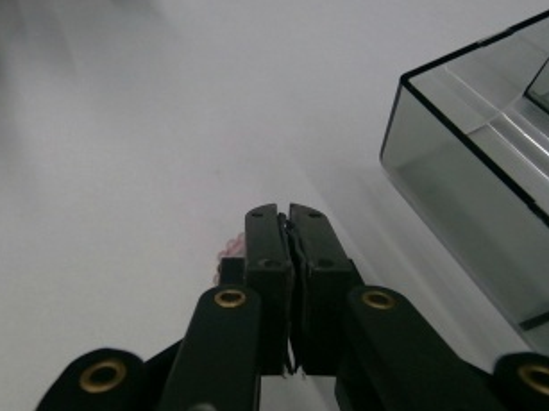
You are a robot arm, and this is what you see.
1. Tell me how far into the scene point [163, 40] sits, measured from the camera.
Around 18.5 centimeters
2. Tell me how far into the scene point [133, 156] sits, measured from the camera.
Around 15.1 centimeters
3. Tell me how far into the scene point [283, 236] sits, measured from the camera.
Around 9.0 centimeters
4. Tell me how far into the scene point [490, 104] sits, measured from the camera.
Around 13.8 centimeters
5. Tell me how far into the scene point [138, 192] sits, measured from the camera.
Around 14.2 centimeters
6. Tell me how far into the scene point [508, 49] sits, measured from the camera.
Around 11.3 centimeters
